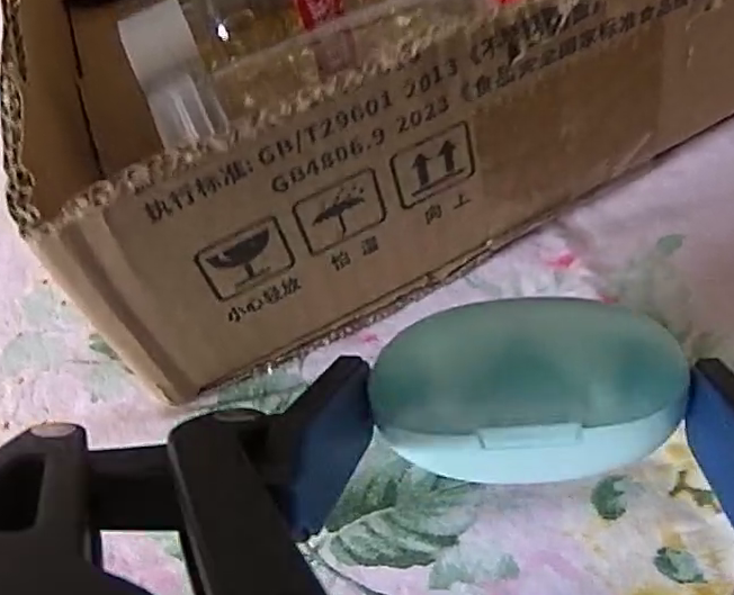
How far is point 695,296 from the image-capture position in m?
0.211

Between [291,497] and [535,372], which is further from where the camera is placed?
[535,372]

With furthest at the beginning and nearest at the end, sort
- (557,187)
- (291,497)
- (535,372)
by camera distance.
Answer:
(557,187), (535,372), (291,497)

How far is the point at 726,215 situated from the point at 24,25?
0.694 ft

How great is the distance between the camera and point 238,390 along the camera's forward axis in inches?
8.66

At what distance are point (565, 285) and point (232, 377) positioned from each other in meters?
0.091

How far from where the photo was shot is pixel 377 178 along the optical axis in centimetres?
18.7

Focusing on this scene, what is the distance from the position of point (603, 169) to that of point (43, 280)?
0.177 m

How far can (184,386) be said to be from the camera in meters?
0.211

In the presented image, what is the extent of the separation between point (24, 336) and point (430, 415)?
0.524 ft

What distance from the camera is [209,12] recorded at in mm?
220

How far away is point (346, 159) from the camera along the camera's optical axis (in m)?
0.179

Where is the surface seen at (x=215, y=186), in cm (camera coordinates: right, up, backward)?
(-3.1, 2.2, -16.8)

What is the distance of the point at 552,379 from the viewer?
13.4 centimetres

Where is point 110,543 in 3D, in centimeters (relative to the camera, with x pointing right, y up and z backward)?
(-6.7, -6.4, -20.4)

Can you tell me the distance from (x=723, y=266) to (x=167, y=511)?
6.68 inches

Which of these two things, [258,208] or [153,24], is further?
[153,24]

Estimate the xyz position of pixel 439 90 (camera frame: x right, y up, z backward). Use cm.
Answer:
(1.5, 4.4, -17.5)

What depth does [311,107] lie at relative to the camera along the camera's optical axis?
16.4 cm

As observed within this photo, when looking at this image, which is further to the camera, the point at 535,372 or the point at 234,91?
the point at 234,91

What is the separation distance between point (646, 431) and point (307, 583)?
0.252ft

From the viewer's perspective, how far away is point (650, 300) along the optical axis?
21.3 cm

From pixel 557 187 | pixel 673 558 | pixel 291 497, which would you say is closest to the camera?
pixel 291 497
